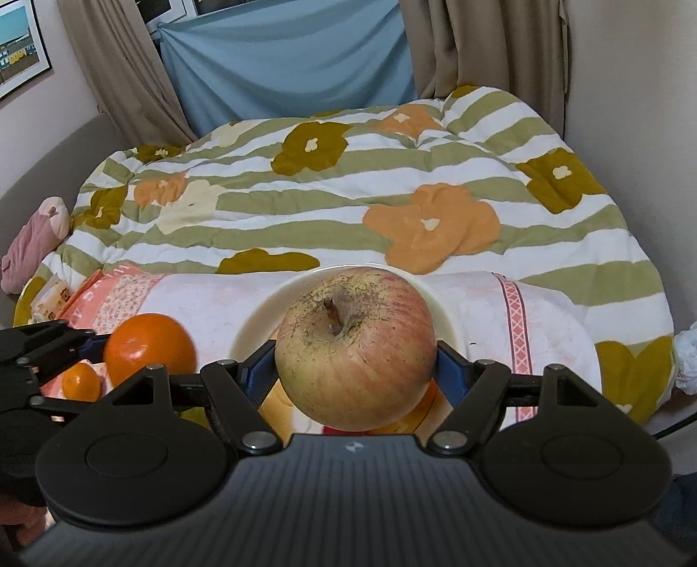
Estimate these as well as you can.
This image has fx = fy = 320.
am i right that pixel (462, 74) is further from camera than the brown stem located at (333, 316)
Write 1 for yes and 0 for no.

1

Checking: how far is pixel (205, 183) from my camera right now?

954 millimeters

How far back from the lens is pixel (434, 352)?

114 millimeters

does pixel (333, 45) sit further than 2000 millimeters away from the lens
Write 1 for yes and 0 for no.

0

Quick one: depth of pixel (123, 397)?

65 millimeters

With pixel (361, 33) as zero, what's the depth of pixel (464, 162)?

-394 millimeters

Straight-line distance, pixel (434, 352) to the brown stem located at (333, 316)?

40 millimeters

